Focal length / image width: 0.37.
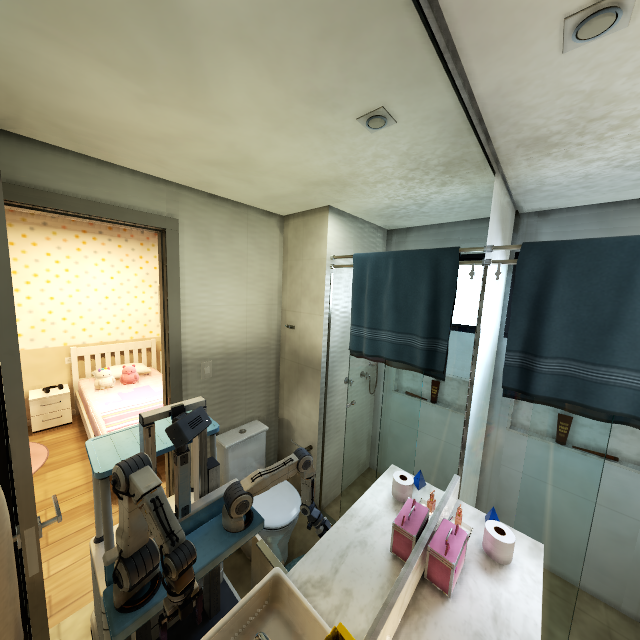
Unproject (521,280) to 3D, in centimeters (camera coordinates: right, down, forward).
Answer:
(89.6, -17.6, 113.5)

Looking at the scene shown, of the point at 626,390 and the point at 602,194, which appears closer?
the point at 626,390

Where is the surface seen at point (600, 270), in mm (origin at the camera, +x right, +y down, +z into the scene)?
(1077, -190, 981)

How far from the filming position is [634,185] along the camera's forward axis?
1251 mm

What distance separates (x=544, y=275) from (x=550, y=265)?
1.72 inches

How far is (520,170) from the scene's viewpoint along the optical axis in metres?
1.155

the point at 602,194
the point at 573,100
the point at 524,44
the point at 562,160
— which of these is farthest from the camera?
the point at 602,194

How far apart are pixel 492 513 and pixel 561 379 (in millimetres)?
687

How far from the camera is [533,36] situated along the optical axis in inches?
22.01

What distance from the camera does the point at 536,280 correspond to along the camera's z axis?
43.65 inches

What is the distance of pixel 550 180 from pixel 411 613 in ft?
6.186

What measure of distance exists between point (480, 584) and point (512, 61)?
5.399ft

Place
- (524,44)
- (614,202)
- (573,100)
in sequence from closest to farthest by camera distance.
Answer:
(524,44) < (573,100) < (614,202)

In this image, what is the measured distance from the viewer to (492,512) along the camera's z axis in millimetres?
1178

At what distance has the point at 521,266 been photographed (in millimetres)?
1134

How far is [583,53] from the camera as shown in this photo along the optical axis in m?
0.592

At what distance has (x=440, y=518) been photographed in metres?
1.088

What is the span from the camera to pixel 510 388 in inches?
46.69

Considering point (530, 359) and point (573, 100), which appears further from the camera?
point (530, 359)

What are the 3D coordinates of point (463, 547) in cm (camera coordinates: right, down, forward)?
(54.1, 85.8, 96.2)

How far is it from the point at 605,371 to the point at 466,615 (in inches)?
39.52

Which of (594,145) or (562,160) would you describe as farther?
(562,160)

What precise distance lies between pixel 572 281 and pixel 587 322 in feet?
0.563
